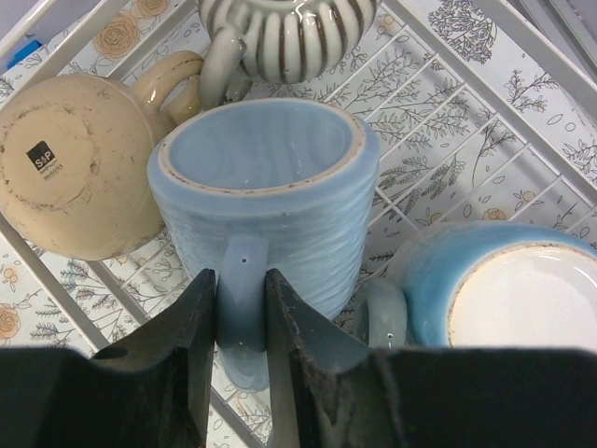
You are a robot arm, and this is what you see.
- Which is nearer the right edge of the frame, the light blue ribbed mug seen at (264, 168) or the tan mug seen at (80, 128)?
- The light blue ribbed mug.
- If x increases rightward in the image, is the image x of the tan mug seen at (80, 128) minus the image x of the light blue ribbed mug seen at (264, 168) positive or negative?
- Negative.
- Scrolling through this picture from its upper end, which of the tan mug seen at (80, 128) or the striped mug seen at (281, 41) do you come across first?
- The striped mug.
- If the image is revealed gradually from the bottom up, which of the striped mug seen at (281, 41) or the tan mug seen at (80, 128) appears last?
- The striped mug.
